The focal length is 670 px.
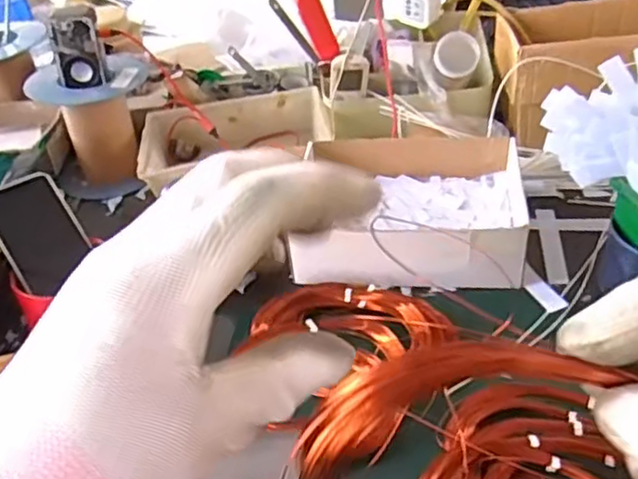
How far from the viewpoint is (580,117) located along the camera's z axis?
23.53 inches

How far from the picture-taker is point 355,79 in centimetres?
89.9

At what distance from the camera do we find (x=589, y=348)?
17.7cm

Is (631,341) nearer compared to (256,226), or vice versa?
(631,341)

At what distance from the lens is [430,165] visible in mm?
811

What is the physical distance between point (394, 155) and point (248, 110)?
9.98 inches

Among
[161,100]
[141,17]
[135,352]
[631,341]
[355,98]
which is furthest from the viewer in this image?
[141,17]

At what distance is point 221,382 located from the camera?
205 mm

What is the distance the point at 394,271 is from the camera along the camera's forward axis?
2.309 feet

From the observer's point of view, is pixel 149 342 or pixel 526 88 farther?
pixel 526 88

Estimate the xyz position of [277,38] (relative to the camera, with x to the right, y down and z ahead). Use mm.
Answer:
(-73, -352, 1169)

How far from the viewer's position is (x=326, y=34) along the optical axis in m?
0.949

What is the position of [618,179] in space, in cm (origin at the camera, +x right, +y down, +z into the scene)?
(27.3, -5.4, 60.7)

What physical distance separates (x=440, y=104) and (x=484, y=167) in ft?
0.441

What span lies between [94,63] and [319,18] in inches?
12.20

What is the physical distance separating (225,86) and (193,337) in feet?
2.874

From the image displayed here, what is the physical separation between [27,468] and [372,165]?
2.172 feet

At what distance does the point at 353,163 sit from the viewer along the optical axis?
2.665ft

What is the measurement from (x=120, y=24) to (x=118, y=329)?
102.1 centimetres

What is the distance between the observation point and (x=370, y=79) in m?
0.900

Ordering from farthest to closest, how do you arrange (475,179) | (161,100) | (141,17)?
(141,17) > (161,100) > (475,179)

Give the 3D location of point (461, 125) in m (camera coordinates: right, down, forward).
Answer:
(0.190, -0.153, 0.895)

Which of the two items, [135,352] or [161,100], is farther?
[161,100]
